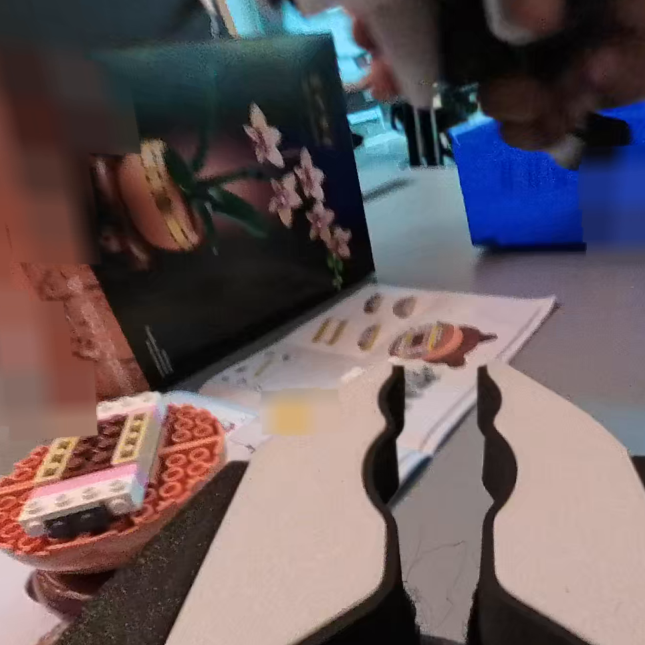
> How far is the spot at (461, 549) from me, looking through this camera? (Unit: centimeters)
Approximately 19.8cm
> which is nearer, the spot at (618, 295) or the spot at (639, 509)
The spot at (639, 509)
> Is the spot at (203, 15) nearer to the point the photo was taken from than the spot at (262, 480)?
No
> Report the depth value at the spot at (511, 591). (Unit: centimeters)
Approximately 6.3cm
